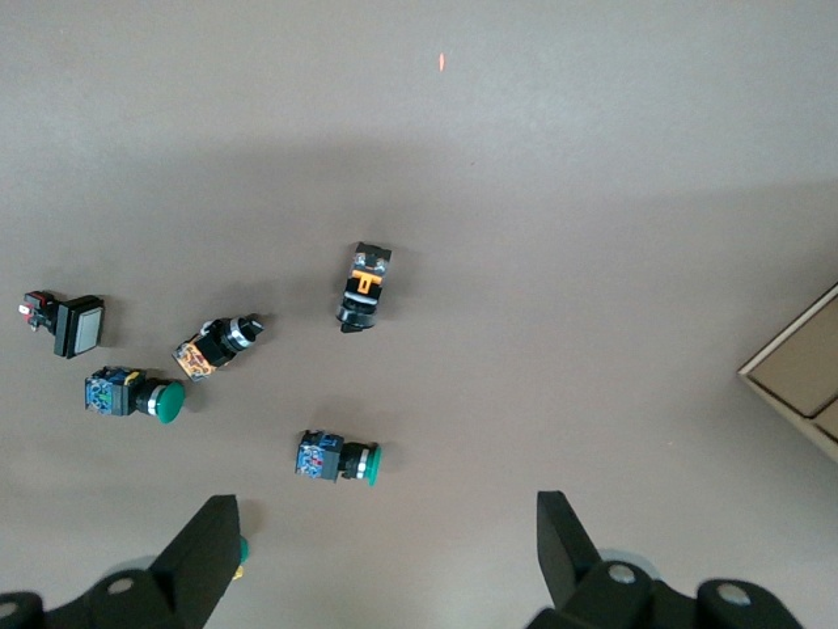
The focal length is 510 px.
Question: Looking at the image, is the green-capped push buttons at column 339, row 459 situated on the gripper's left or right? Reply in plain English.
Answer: Should be left.

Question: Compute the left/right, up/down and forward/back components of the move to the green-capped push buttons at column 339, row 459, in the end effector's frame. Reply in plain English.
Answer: Move the gripper 6.5 centimeters to the left, 11.2 centimeters down and 30.8 centimeters forward.

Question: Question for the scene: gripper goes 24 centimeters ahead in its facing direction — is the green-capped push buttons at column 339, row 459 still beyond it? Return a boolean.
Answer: true

